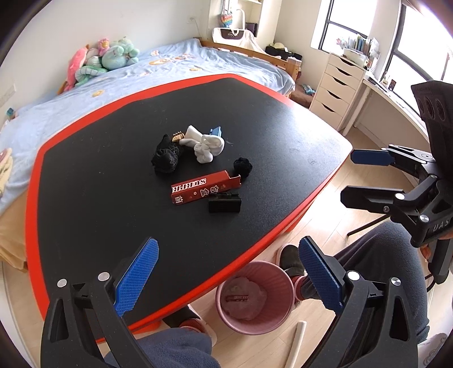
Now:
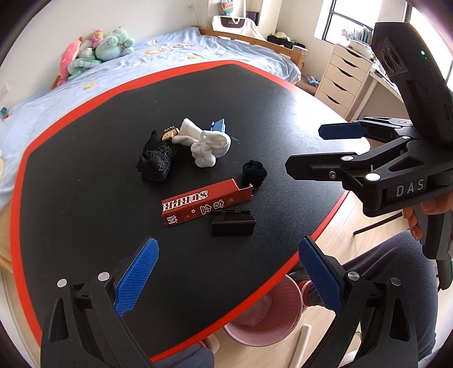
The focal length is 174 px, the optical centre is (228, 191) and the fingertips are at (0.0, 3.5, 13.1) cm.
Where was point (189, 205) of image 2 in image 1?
[192, 189]
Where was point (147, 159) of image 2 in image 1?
[160, 155]
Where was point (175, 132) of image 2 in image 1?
[181, 136]
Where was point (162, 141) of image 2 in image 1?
[172, 143]
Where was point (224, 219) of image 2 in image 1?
[218, 198]
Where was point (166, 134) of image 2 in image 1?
[175, 137]
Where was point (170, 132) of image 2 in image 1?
[178, 136]
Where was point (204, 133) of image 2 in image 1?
[204, 137]
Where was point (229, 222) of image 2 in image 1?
[221, 199]
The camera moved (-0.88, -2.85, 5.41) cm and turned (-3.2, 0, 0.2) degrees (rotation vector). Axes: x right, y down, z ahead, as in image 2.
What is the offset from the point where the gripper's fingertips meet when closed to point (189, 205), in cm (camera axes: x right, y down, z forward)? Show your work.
In image 1: (192, 189)
Lens distortion: small
With the camera's turn undone = (192, 189) rotated by (3.2, 0, -0.2) degrees = (192, 179)
Disparity in y = 179 - 205 = -26 px
Pixels from centre = 179 - 191 = -12 px
Depth = (focal length · move down - pixels from centre · move ahead) / disparity = (174 · (-2.85) - (-12) · 5.41) / (-26) = (-495.9 - (-64.92)) / (-26) = -430.98 / (-26) = 16.6 cm
Right of the camera = (x - centre x) · depth / focal length = (189 - 228) · 16.6 / 174 = -3.7 cm
Down from the camera = (y - centre y) · depth / focal length = (205 - 191) · 16.6 / 174 = 1.3 cm
Offset = (right, down, depth) - fingertips = (-3.7, 1.3, 16.6) - (0.0, 3.5, 13.1) = (-3.7, -2.2, 3.5) cm
If I closed now, would that point be between the fingertips? no
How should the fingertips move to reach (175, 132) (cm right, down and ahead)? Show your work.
In image 1: (181, 136)
Lens distortion: small
With the camera's turn undone = (181, 136) rotated by (3.2, 0, -0.2) degrees = (180, 125)
Disparity in y = 125 - 132 = -7 px, too small to triangulate
Depth ≈ 18.6 cm
Right of the camera ≈ -6.1 cm
Down from the camera ≈ -6.7 cm
Offset = (right, down, depth) - fingertips = (-6.1, -6.7, 18.6) - (0.0, 3.5, 13.1) = (-6.1, -10.2, 5.5) cm
If I closed now, would that point be between the fingertips? no
